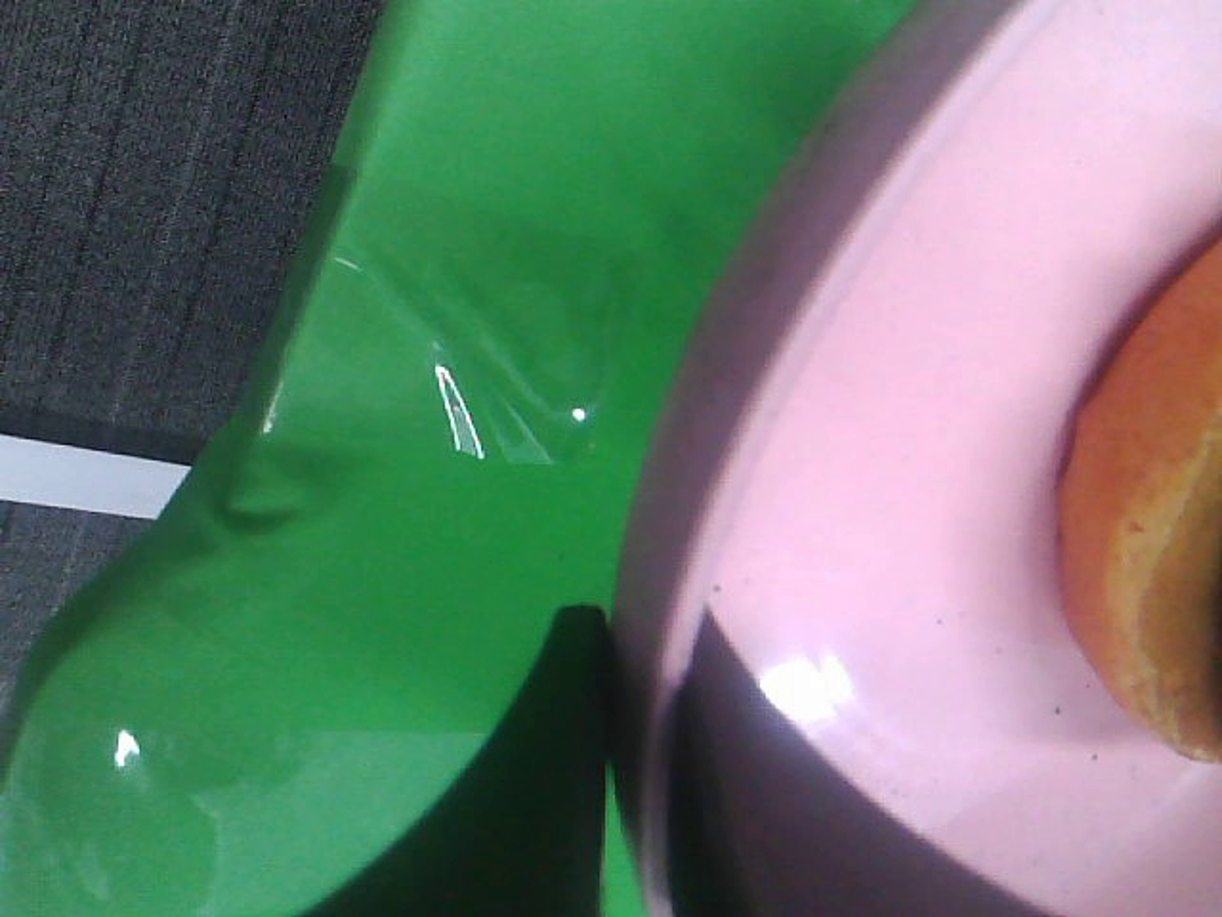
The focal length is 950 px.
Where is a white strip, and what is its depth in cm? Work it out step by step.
Pixel: (41, 472)
Endpoints: (84, 510), (94, 451)
Size in the image = √((94 - 84)² + (510 - 451)²) = 60 px
Real size ≈ 5.0 cm
Depth = focal length × real size / size in the image = 950 × 5.0 / 60 = 79.2 cm
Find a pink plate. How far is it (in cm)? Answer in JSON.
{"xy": [850, 486], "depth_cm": 12.2}
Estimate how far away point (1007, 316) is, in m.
0.123
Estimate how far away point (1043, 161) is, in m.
0.110
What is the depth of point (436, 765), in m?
0.266
